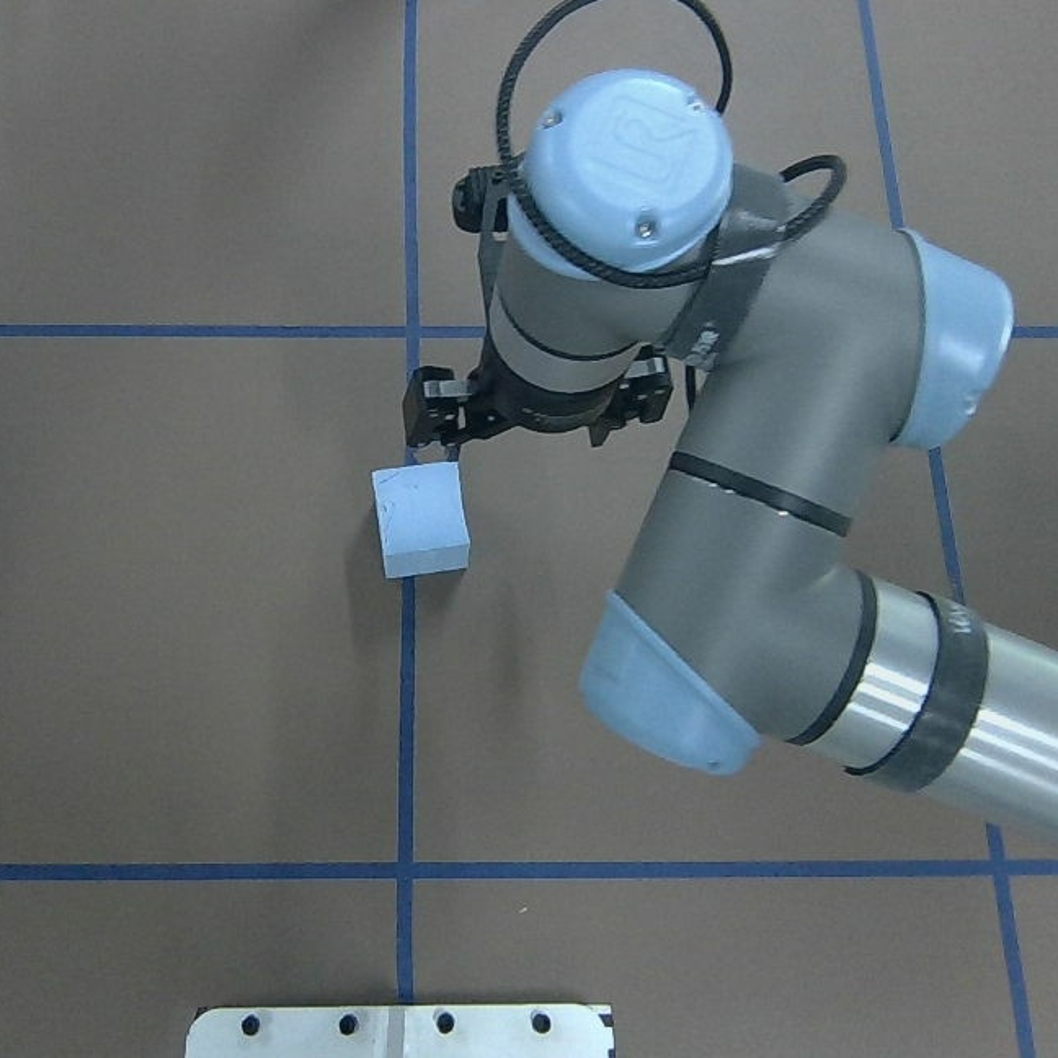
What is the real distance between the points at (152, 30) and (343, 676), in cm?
59.5
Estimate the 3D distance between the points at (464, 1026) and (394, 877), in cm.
10.0
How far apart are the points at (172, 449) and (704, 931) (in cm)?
50.5
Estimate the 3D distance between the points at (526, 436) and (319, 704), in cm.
25.2
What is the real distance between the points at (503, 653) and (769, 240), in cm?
45.1
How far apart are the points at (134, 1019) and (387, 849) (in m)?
0.189
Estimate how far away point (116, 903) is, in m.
0.749
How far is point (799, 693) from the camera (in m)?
0.433
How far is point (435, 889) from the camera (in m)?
0.755
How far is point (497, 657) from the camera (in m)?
0.808
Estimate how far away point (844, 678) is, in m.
0.430
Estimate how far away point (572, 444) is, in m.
0.865
